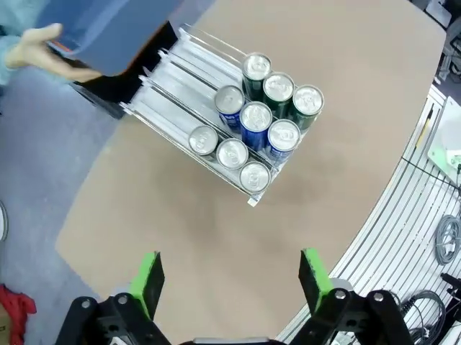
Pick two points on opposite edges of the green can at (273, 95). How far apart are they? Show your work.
Actual size ≈ 4.6 cm
Opposite edges: (263, 95), (292, 95)
Size in pixels = 292 - 263 = 29 px
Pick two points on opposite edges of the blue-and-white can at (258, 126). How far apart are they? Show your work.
Actual size ≈ 4.5 cm
Opposite edges: (241, 126), (269, 126)
Size in pixels = 269 - 241 = 28 px
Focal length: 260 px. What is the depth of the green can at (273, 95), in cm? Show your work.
Depth = focal length × actual size / size in pixels = 260 × 4.6 / 29 = 41.2 cm
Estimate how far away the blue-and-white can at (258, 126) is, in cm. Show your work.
Depth = focal length × actual size / size in pixels = 260 × 4.5 / 28 = 41.8 cm
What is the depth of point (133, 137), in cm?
58.1
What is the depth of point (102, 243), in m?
0.577
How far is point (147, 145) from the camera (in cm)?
57.6
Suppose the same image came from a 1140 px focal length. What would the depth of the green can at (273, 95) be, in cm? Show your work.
Depth = focal length × actual size / size in pixels = 1140 × 4.6 / 29 = 180.8 cm
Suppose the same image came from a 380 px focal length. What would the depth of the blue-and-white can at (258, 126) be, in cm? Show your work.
Depth = focal length × actual size / size in pixels = 380 × 4.5 / 28 = 61.1 cm
